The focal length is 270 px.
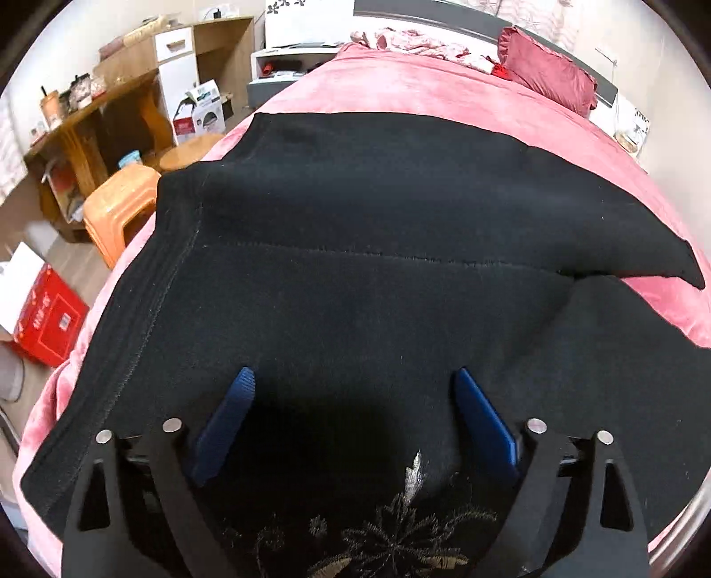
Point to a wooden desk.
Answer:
(86, 114)

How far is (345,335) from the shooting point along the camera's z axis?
12.1 centimetres

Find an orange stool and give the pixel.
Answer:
[120,209]

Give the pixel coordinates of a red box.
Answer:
(45, 320)

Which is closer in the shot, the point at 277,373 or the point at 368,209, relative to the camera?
the point at 277,373

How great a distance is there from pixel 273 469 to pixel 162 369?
0.069m

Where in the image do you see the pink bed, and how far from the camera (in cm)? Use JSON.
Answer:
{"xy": [445, 89], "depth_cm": 39.1}

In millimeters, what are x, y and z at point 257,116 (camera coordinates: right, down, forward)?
(-99, -180, 217)

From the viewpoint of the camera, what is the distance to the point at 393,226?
14.6 cm

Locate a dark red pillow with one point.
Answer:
[547,67]

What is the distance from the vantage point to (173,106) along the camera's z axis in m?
0.804

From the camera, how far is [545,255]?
144 mm

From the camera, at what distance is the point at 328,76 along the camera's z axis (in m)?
0.409

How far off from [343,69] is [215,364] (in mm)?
650

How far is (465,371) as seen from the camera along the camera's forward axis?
0.102 metres

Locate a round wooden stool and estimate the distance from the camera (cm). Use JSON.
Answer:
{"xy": [187, 149], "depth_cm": 70.2}

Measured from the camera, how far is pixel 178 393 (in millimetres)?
97

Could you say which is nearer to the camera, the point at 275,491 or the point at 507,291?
the point at 275,491

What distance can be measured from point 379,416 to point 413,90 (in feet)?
1.557

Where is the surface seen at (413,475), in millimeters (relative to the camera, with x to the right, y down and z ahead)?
(23, 69, 89)

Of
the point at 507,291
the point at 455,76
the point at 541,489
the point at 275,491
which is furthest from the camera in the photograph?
the point at 455,76

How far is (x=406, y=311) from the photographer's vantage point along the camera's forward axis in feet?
0.418
